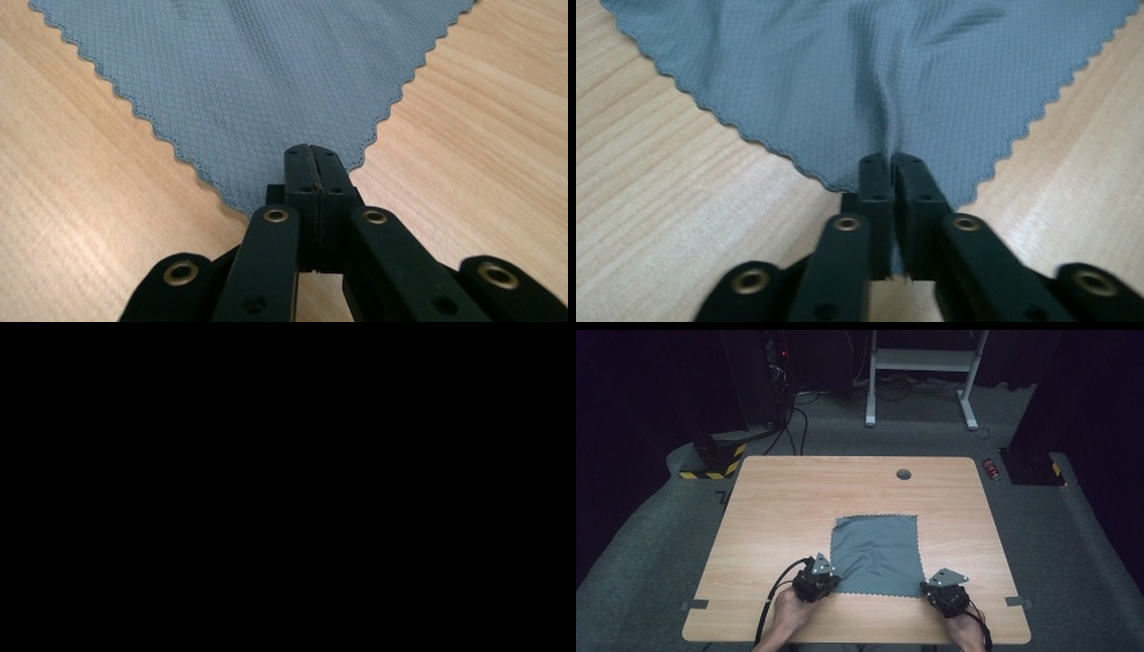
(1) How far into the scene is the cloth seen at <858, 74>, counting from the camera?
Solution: 121 mm.
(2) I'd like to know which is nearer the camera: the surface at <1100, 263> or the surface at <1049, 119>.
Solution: The surface at <1100, 263>.
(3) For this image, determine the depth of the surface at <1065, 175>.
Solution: 120 mm.
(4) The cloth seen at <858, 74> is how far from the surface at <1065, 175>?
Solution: 96 mm.
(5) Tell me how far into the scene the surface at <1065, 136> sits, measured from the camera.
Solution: 127 mm.
